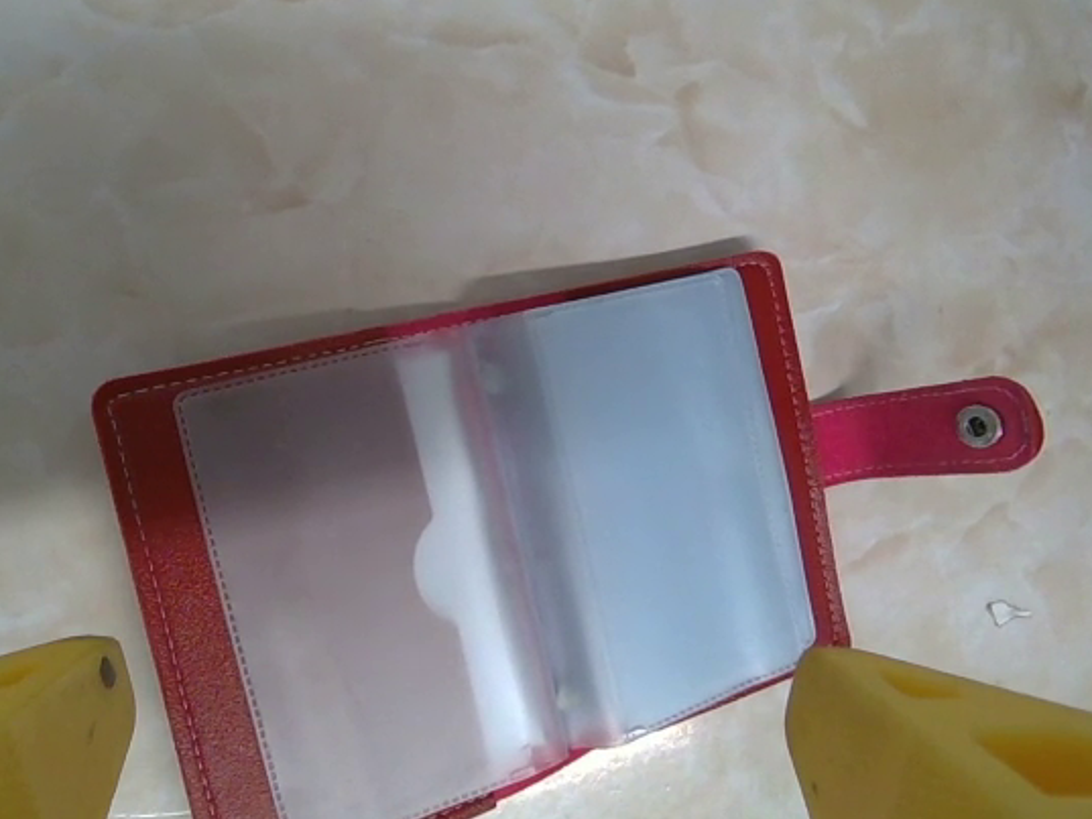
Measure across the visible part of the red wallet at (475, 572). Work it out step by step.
Real size: about 18.8 cm
Opposite edges: (151, 642), (1035, 452)
Size in the image = sqrt((1035 - 151)^2 + (642 - 452)^2) = 904 px
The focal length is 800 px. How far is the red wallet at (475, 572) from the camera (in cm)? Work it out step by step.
Distance = focal length * real size / size in the image = 800 * 18.8 / 904 = 16.6 cm
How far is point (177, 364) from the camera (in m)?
0.160
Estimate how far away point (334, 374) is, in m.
0.160
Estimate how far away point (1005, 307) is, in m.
0.226
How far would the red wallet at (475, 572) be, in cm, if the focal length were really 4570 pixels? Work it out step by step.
Distance = focal length * real size / size in the image = 4570 * 18.8 / 904 = 95.0 cm
